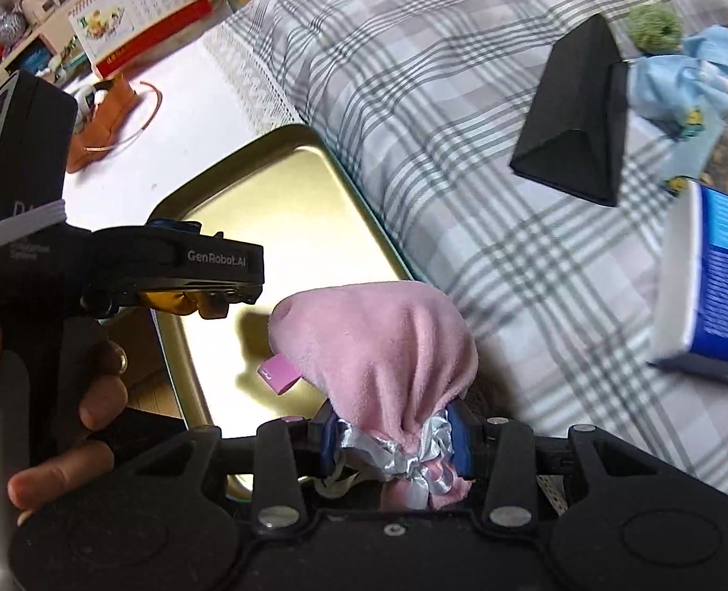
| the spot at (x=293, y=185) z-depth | 361 mm |
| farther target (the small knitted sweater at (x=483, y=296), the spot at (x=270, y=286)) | Not in frame |
